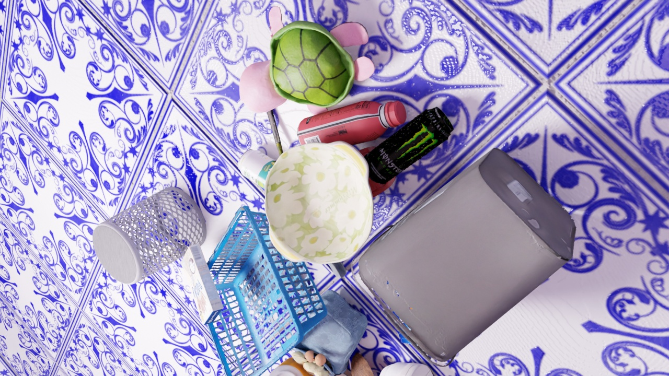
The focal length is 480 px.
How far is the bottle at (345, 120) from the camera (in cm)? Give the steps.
Edges: (298, 140), (405, 109)
Actual size ~ 17.1 cm
Size in the image = sqrt((405 - 298)**2 + (140 - 109)**2) = 111 px
Distance from the camera = focal length * actual size / size in the image = 480 * 17.1 / 111 = 73.9 cm
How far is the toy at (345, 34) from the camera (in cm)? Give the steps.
Edges: (241, 73), (373, 73)
Actual size ~ 20.3 cm
Size in the image = 373 - 241 = 132 px
Distance from the camera = focal length * actual size / size in the image = 480 * 20.3 / 132 = 73.8 cm
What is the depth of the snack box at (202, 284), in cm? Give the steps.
Edges: (187, 248), (214, 319)
Actual size ~ 15.7 cm
Size in the image = sqrt((214 - 187)**2 + (319 - 248)**2) = 76 px
Distance from the camera = focal length * actual size / size in the image = 480 * 15.7 / 76 = 99.2 cm
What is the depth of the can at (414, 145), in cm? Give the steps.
Edges: (369, 175), (448, 118)
Actual size ~ 14.2 cm
Size in the image = sqrt((448 - 369)**2 + (175 - 118)**2) = 97 px
Distance from the camera = focal length * actual size / size in the image = 480 * 14.2 / 97 = 70.3 cm
